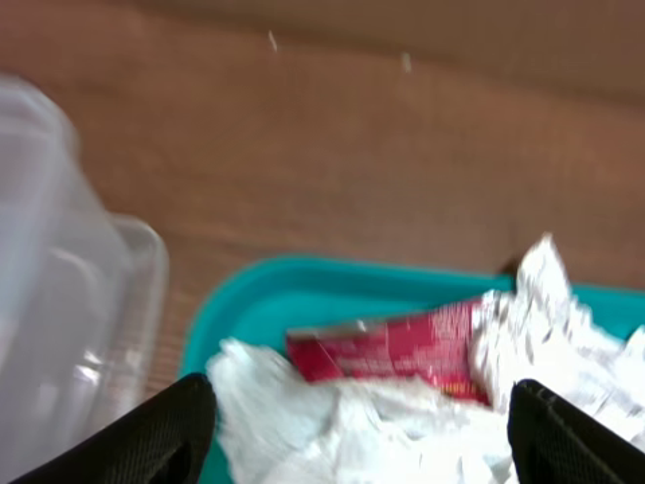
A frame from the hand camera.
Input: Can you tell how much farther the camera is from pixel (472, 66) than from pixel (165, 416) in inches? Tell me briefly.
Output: Around 9 inches, I think.
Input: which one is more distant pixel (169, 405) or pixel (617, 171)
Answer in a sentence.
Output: Pixel (617, 171) lies farther out.
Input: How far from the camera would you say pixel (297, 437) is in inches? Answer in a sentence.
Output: It's about 7 inches away.
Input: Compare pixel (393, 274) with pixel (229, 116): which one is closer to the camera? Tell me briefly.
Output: pixel (393, 274)
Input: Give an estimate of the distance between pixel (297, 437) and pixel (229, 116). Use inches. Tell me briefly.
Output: Approximately 8 inches.
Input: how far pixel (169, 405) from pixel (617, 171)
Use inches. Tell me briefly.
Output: Around 13 inches.
